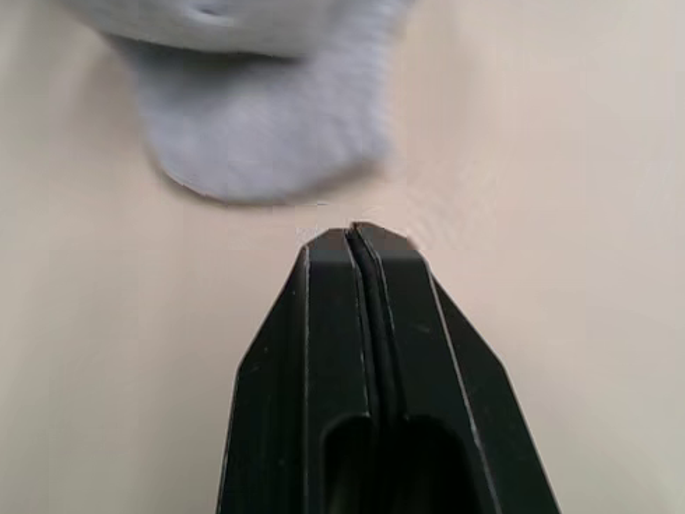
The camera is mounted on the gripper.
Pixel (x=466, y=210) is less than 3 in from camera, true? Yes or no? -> No
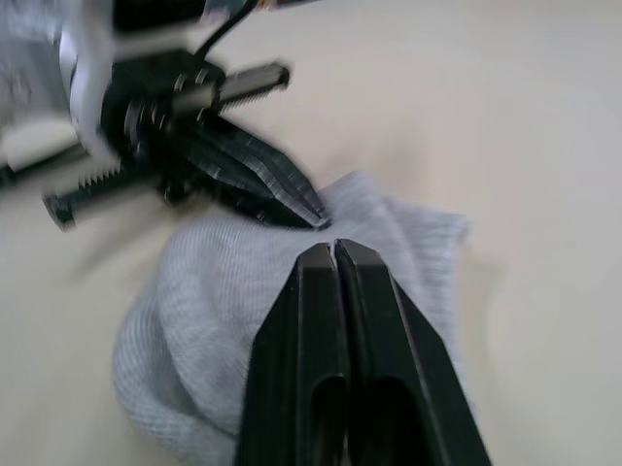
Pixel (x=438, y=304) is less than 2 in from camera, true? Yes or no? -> No
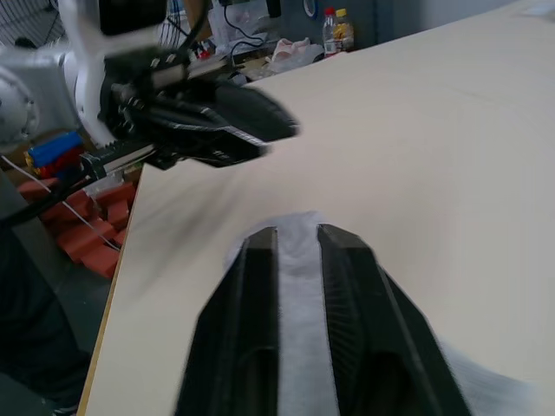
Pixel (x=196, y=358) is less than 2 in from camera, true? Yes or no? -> No
